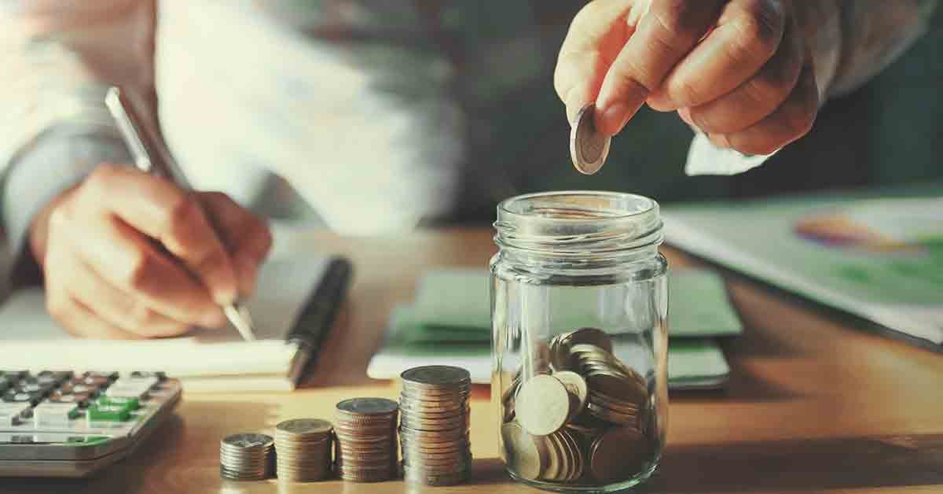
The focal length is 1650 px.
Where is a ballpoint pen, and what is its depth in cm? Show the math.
Pixel: (163, 168)
Edge pixels: (112, 87), (254, 338)
Apparent size = sqrt((254 - 112)**2 + (338 - 87)**2) = 288 px
Real size ~ 13.2 cm
Distance from the camera = focal length * real size / apparent size = 1650 * 13.2 / 288 = 75.6 cm
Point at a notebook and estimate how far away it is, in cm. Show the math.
Pixel: (468, 329)
Edge pixels: (390, 329), (740, 329)
Apparent size = 740 - 390 = 350 px
Real size ~ 16.0 cm
Distance from the camera = focal length * real size / apparent size = 1650 * 16.0 / 350 = 75.4 cm
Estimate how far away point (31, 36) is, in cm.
93.2
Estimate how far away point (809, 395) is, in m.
0.693
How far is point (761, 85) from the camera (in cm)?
65.2
